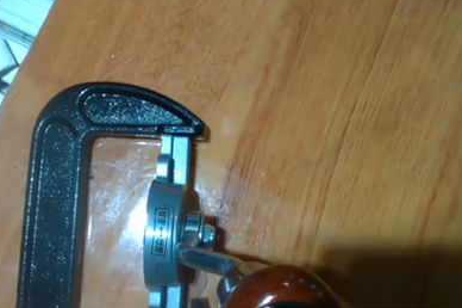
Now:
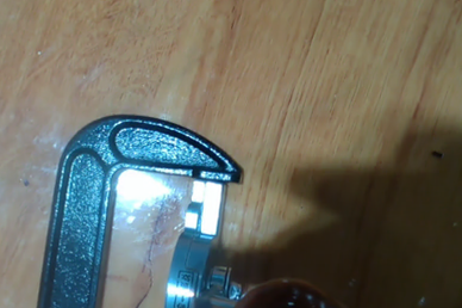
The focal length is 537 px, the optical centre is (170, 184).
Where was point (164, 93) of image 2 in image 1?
[229, 98]
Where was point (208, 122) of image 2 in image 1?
[271, 127]
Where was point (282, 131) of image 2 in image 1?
[344, 140]
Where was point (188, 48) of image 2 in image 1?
[254, 57]
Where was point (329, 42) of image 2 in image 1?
[393, 56]
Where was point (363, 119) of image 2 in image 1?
[426, 132]
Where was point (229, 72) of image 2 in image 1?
[293, 81]
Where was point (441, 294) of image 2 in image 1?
out of view
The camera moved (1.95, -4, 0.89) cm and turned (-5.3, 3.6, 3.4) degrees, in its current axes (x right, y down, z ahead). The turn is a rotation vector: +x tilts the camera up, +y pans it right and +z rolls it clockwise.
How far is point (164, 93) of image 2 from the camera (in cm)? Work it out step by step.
In image 1: (229, 98)
Lens distortion: small
Without the rotation = (229, 98) rotated by (5.3, -3.6, -3.4) degrees = (189, 44)
Disparity in y = 44 − 93 = -49 px
Pixels from centre = 44 − 184 = -140 px
Depth = (focal length × move down − pixels from centre × move ahead) ÷ disparity = (537 × (-4) − (-140) × 0.89) ÷ (-49) = (-2148 − (-124.6)) ÷ (-49) = -2023.4 ÷ (-49) = 41.3 cm
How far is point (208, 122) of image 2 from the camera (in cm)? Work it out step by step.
In image 1: (271, 127)
Lens distortion: small
Without the rotation = (271, 127) rotated by (5.3, -3.6, -3.4) degrees = (233, 72)
Disparity in y = 72 − 122 = -50 px
Pixels from centre = 72 − 184 = -112 px
Depth = (focal length × move down − pixels from centre × move ahead) ÷ disparity = (537 × (-4) − (-112) × 0.89) ÷ (-50) = (-2148 − (-99.68)) ÷ (-50) = -2048.32 ÷ (-50) = 41.0 cm
